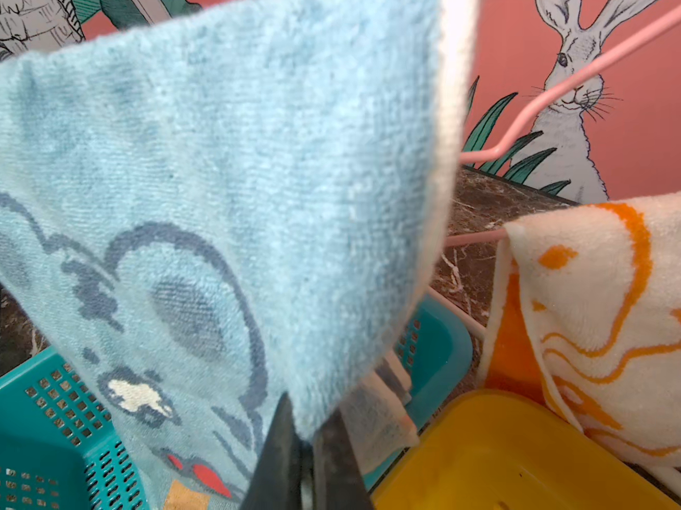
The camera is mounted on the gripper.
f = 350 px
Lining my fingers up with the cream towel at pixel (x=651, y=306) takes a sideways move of 15.0cm right.
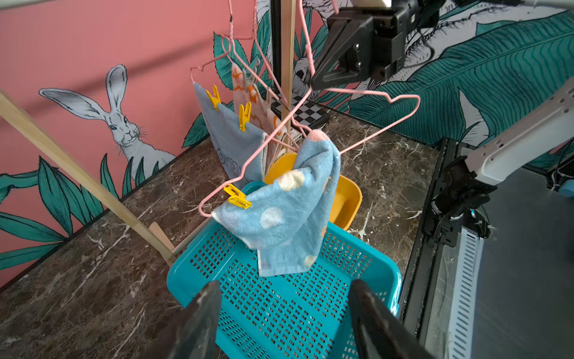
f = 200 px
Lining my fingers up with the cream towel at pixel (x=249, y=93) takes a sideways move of 7.5cm left.
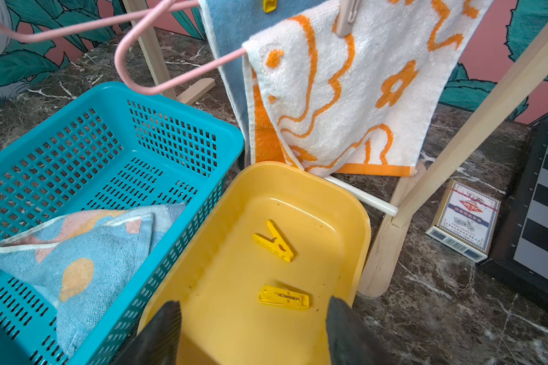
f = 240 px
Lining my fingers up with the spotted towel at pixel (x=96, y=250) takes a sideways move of 17.3cm left.
